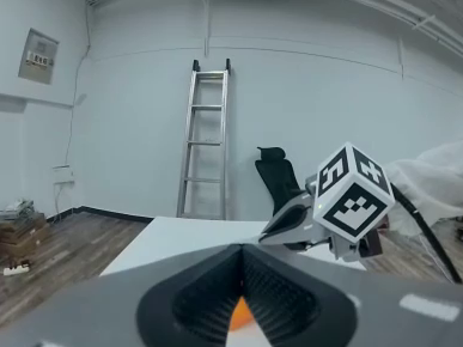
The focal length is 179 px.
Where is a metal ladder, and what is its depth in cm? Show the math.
Pixel: (206, 143)
Edges: (186, 138), (228, 139)
Apparent size = √((228 - 186)² + (139 - 138)²) = 42 px
Actual size ≈ 38.9 cm
Depth = focal length × actual size / apparent size = 179 × 38.9 / 42 = 165.8 cm
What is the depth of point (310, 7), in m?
1.623
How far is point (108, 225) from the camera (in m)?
1.715
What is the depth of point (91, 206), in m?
1.865
